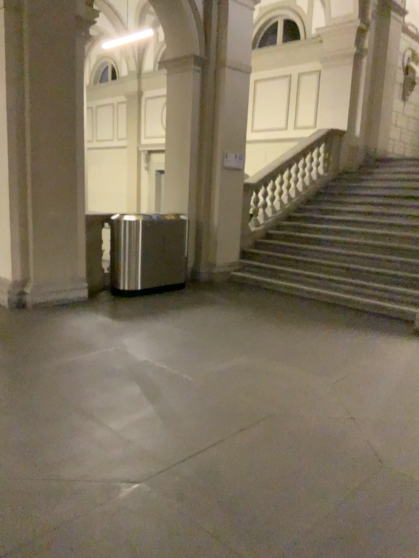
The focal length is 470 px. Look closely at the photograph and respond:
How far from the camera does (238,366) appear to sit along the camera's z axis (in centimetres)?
370

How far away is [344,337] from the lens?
14.7ft

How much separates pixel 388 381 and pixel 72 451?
2.33 m

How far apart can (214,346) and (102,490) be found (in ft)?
6.87

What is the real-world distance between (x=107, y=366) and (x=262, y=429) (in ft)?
4.56

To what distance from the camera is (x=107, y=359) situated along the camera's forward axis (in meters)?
3.69

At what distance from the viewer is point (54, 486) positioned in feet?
7.00

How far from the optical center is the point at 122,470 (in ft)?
7.46

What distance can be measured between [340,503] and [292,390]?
1.21m

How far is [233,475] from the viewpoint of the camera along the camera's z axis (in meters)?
2.27

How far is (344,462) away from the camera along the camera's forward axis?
243cm

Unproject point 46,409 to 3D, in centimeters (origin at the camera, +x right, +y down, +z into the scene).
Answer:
(-99, 84, 284)

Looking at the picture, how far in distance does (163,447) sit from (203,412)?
47 cm

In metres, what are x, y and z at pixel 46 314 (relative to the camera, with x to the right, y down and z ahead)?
(-1.70, 0.43, 4.87)

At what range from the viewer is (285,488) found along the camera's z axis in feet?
7.18

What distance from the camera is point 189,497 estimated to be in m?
2.10

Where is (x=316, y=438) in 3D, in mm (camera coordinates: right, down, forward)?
(616, 945, 2658)
